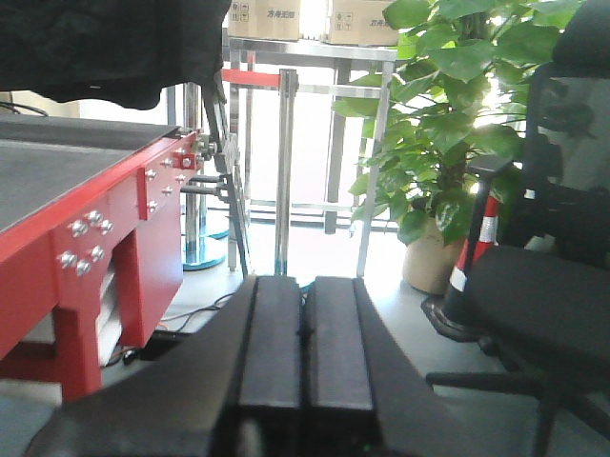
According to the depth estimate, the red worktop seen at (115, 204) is 62 centimeters from the camera.
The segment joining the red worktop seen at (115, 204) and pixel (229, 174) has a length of 69 centimeters.
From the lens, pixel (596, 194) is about 125 centimeters away.
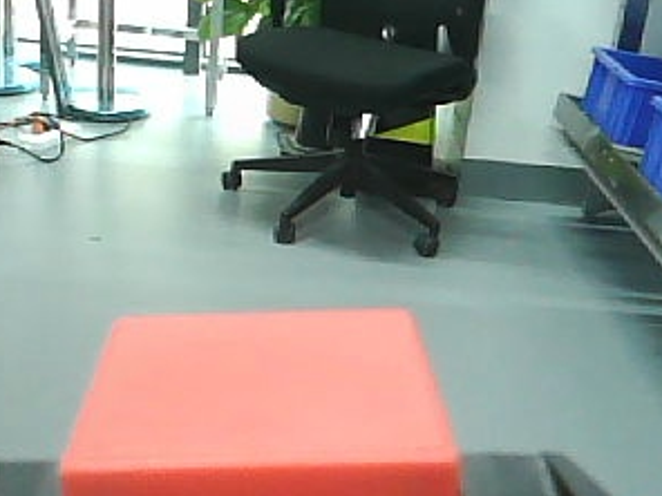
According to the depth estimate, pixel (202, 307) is 241 centimeters from the camera.
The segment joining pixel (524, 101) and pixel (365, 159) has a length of 51 centimeters.
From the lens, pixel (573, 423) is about 214 centimeters away.
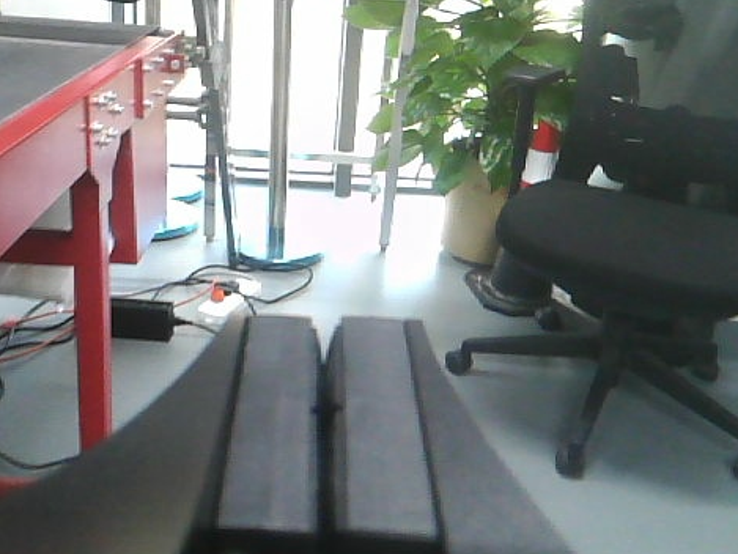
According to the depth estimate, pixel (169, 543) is 6 centimeters from the camera.
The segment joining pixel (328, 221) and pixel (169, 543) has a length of 263 centimeters.
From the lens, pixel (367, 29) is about 267 centimeters away.
